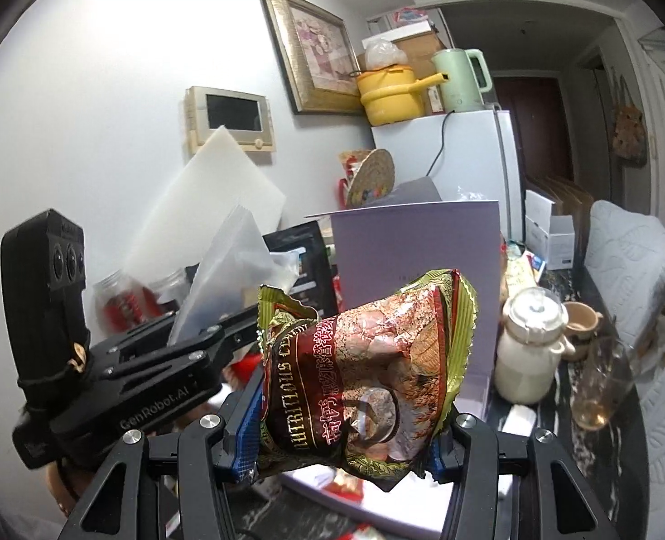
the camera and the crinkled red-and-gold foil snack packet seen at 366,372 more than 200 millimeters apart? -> no
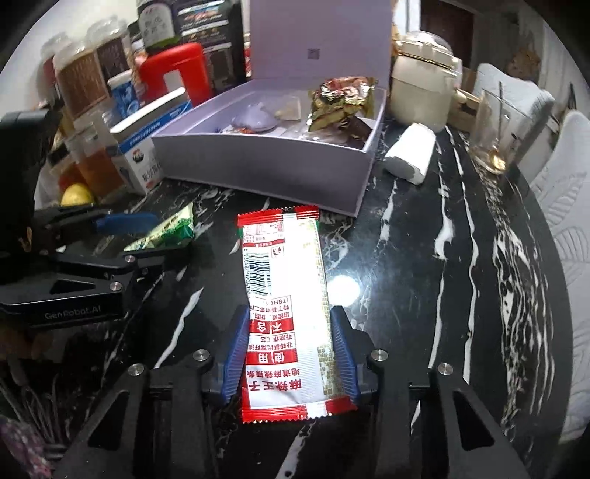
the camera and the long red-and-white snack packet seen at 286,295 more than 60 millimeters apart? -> yes
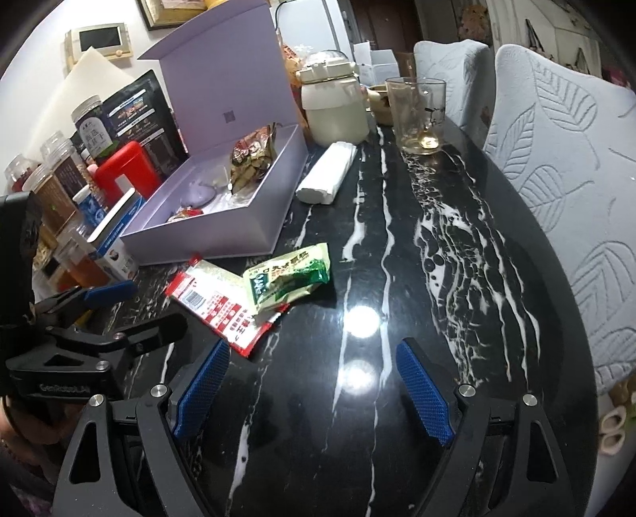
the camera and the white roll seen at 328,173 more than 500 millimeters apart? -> no
